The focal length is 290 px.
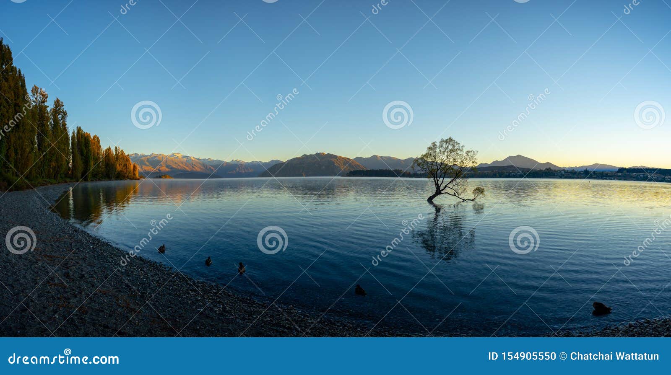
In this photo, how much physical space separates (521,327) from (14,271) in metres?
28.0

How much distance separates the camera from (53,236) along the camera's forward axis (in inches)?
1027

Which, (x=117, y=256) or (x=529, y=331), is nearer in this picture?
(x=529, y=331)

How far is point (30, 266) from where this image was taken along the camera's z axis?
1716 cm

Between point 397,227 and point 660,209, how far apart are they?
7051 centimetres

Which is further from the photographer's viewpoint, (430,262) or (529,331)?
(430,262)

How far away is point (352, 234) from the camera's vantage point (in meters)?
37.0

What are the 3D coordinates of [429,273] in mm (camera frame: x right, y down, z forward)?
(7528, 6905, 23031)

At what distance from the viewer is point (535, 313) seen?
16625 millimetres

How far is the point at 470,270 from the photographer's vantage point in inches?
941

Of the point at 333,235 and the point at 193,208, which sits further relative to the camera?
the point at 193,208

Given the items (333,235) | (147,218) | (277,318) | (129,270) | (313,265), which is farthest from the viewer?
(147,218)

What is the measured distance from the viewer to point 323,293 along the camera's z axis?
18.8 metres

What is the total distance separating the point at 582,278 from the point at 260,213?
47.8 m

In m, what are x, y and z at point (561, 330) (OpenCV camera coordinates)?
(11.77, 7.48, 14.95)

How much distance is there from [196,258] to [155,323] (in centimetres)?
1377

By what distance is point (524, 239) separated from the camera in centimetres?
3488

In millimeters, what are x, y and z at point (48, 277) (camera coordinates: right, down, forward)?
(-15923, 4994, 15883)

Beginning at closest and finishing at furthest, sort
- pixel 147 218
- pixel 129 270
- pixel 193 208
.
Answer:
pixel 129 270, pixel 147 218, pixel 193 208

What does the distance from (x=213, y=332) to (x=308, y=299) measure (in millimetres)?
6531

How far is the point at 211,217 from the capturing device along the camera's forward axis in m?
49.5

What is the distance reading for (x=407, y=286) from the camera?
20328 mm

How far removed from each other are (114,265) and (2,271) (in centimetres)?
535
